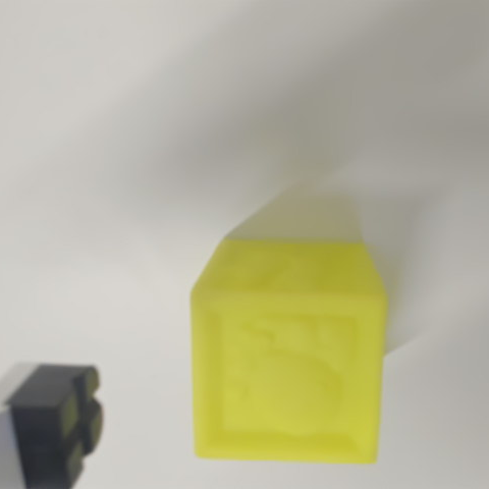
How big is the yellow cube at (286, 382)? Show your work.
Actual size ≈ 7.2 cm
Opposite edges: (285, 459), (290, 243)
Size in pixels = √((290 - 285)² + (459 - 243)²) = 216 px
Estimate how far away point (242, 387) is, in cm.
14.7
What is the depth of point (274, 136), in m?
0.181
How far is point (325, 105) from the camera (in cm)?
17.8
